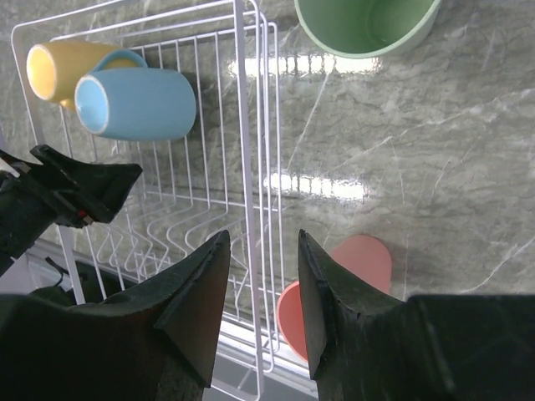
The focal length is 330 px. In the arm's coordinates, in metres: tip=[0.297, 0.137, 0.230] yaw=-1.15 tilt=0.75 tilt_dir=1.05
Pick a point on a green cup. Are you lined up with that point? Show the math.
Green cup: at (349, 28)
Spot straight below the gripper: (374, 162)
Offset right in the picture ~ -0.015 m
Offset up in the picture ~ 0.114 m
Picture right, in the arm's axes = (cos(yaw), sin(yaw)) = (cos(-1.15), sin(-1.15)) = (0.408, -0.913)
Picture up, in the arm's axes = (-sin(yaw), cos(yaw)) = (0.913, 0.408)
Move = offset right * picture right + offset up * picture up = -0.015 * (0.408, -0.913) + 0.114 * (0.913, 0.408) = (0.098, 0.060) m
New position = tip + move = (0.297, 0.137) + (0.098, 0.060) = (0.395, 0.197) m
Length of the move = sqrt(0.098**2 + 0.060**2) = 0.115 m
Lined up (within 0.02 m)? 0.115 >= 0.02, so no
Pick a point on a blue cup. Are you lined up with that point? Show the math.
Blue cup: at (145, 104)
Spot straight below the gripper: (374, 162)
Offset right in the picture ~ -0.213 m
Offset up in the picture ~ 0.057 m
Picture right, in the arm's axes = (cos(yaw), sin(yaw)) = (cos(-1.15), sin(-1.15)) = (0.408, -0.913)
Picture up, in the arm's axes = (-sin(yaw), cos(yaw)) = (0.913, 0.408)
Move = offset right * picture right + offset up * picture up = -0.213 * (0.408, -0.913) + 0.057 * (0.913, 0.408) = (-0.035, 0.218) m
New position = tip + move = (0.297, 0.137) + (-0.035, 0.218) = (0.262, 0.355) m
Length of the move = sqrt((-0.035)**2 + 0.218**2) = 0.221 m
Lined up (within 0.02 m)? 0.221 >= 0.02, so no
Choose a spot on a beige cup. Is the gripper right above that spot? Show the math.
Beige cup: at (56, 64)
Spot straight below the gripper: (374, 162)
Offset right in the picture ~ -0.303 m
Offset up in the picture ~ 0.096 m
Picture right, in the arm's axes = (cos(yaw), sin(yaw)) = (cos(-1.15), sin(-1.15)) = (0.408, -0.913)
Picture up, in the arm's axes = (-sin(yaw), cos(yaw)) = (0.913, 0.408)
Move = offset right * picture right + offset up * picture up = -0.303 * (0.408, -0.913) + 0.096 * (0.913, 0.408) = (-0.036, 0.316) m
New position = tip + move = (0.297, 0.137) + (-0.036, 0.316) = (0.261, 0.453) m
Length of the move = sqrt((-0.036)**2 + 0.316**2) = 0.318 m
Lined up (within 0.02 m)? 0.318 >= 0.02, so no
